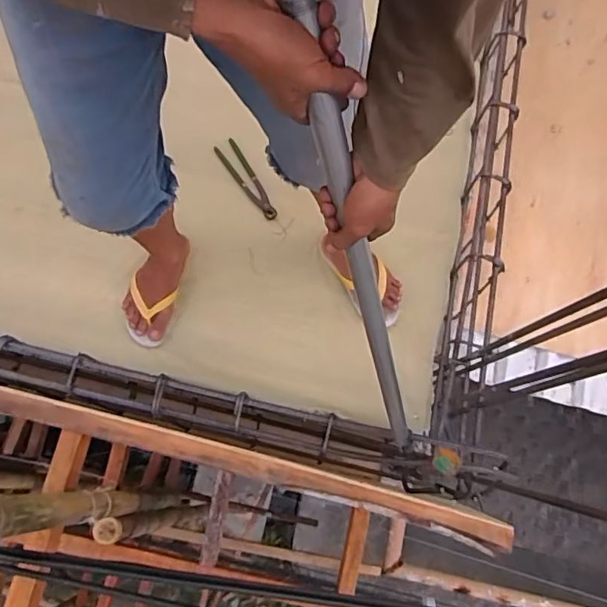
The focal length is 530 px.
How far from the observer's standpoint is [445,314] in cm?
125.5

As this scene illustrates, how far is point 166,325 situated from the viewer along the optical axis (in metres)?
1.128

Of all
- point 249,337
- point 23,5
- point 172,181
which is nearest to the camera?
point 23,5

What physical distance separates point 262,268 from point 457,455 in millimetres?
568

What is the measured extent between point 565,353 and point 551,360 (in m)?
0.088

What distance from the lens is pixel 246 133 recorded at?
1.275m

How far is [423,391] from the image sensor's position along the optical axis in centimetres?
115.7

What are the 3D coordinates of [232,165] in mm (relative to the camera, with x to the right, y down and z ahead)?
(-168, -327, 1261)

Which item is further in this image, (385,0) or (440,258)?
(440,258)

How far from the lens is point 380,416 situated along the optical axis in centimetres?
107.6

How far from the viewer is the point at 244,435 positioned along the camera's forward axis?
41.10 inches

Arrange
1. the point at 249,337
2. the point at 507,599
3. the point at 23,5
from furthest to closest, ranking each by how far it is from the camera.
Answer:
the point at 507,599 > the point at 249,337 > the point at 23,5

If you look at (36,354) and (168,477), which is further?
(168,477)

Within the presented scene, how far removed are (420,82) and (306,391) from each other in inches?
30.24

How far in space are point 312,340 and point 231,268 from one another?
245 millimetres

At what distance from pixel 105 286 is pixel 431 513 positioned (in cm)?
80.8

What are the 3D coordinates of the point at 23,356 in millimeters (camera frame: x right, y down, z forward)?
(-548, 105, 1040)

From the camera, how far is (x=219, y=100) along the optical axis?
1.286 metres

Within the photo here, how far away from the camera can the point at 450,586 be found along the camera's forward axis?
2122mm

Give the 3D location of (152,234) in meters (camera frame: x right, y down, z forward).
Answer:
(-0.299, -0.138, 1.054)

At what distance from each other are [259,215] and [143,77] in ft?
1.962

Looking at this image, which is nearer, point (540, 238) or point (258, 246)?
point (258, 246)

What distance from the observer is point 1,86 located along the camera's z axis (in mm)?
1744
